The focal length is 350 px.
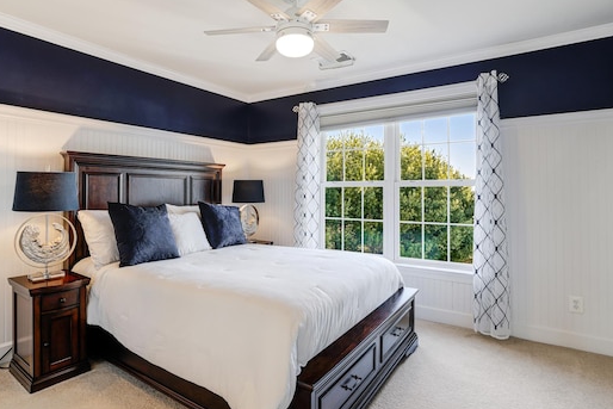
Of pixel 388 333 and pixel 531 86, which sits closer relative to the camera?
pixel 388 333

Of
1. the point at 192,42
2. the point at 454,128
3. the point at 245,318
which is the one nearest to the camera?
the point at 245,318

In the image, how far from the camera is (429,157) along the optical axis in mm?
3824

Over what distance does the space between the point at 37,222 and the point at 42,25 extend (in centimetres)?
157

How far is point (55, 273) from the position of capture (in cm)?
257

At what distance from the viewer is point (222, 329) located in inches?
70.9

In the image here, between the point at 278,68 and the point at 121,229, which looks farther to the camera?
the point at 278,68

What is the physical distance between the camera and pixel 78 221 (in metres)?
2.88

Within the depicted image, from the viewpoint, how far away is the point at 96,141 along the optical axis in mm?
3164

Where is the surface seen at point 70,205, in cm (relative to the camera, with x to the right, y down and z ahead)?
(-167, 1, 243)

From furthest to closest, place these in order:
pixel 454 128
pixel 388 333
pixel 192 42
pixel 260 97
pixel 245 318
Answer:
pixel 260 97
pixel 454 128
pixel 192 42
pixel 388 333
pixel 245 318

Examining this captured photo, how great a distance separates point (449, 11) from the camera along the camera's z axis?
267 centimetres

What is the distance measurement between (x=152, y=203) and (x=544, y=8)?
3.71 meters

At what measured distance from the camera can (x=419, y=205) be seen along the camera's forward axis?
386 cm

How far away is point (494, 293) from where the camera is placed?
3270mm

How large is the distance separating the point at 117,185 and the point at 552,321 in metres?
4.07

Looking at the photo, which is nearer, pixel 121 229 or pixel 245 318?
pixel 245 318

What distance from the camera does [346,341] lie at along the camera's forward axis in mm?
2056

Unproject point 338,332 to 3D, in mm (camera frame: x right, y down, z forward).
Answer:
(176, 730, 2055)

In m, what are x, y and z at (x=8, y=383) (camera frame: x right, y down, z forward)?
(-2.01, 1.21, 2.32)

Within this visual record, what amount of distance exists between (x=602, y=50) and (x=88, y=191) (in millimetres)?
4434

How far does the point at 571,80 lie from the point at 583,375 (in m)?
2.32

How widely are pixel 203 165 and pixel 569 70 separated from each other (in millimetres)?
3641
